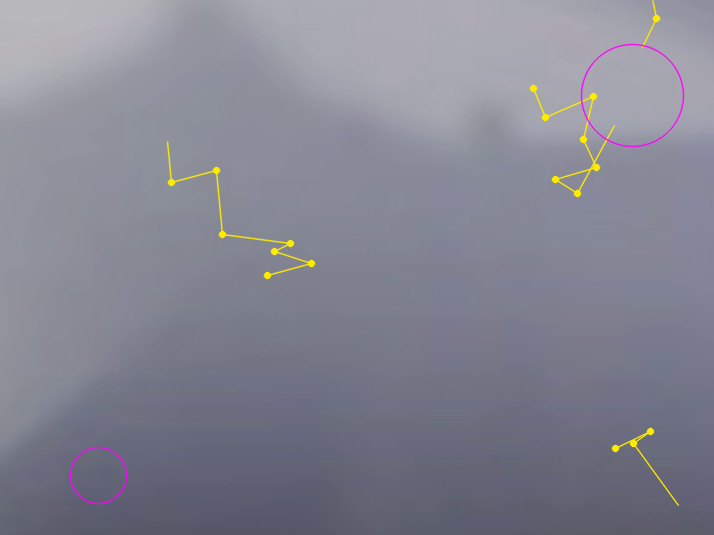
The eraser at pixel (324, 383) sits 9.4 cm from the camera.
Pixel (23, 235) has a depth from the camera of 9.2 cm.
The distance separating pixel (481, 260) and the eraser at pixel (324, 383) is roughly 1.4 cm.
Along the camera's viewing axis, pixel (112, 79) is 9.0 cm out.
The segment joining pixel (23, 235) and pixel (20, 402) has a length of 1.2 cm.
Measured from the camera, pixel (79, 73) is 9.0 cm away.
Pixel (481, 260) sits 9.3 cm from the camera.
